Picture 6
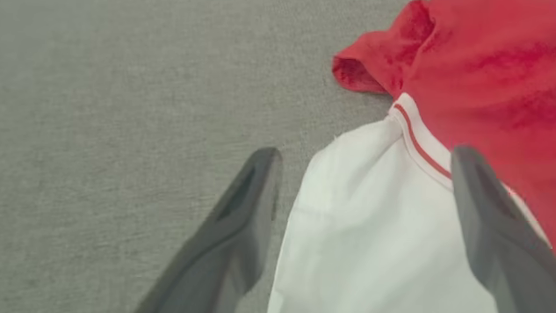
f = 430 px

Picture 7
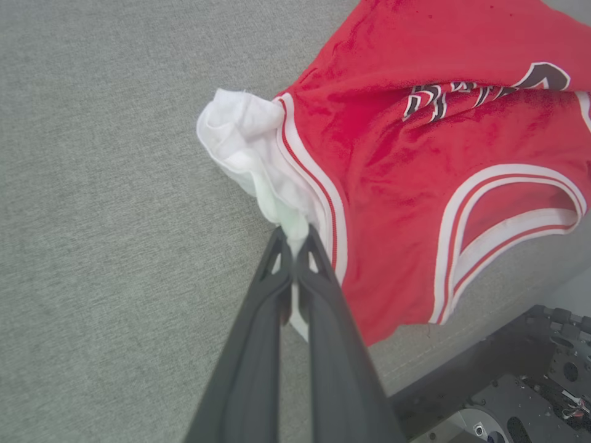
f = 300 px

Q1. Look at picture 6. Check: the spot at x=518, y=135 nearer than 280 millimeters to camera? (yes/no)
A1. Yes

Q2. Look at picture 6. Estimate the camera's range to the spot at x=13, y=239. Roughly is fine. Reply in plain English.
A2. Estimated at 220 millimeters.

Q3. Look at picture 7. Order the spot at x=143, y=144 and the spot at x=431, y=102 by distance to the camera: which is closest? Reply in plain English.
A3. The spot at x=143, y=144, it seems.

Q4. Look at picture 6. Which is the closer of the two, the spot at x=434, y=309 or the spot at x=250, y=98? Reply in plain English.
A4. It looks like the spot at x=434, y=309 is nearer.

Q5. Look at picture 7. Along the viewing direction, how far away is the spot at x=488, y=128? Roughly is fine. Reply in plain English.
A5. I'd estimate 234 millimeters.

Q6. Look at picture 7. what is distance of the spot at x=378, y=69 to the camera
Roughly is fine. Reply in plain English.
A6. 226 millimeters from the camera.

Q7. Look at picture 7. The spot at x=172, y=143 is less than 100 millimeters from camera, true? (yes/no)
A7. No

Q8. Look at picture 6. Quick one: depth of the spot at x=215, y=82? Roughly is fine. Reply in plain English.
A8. Somewhere near 270 millimeters.

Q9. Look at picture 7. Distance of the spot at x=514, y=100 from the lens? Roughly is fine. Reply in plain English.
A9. The depth is 245 millimeters.

